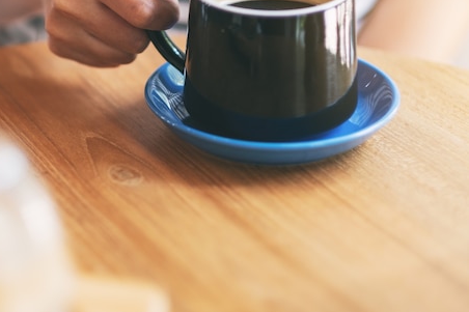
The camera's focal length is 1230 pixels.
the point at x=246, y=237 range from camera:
64 cm
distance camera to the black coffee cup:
66 cm
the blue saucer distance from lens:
67 cm
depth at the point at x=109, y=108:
76 cm
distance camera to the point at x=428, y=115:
74 cm
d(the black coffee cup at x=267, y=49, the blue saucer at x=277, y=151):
6 cm
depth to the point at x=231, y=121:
69 cm
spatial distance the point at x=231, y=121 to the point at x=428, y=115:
13 cm
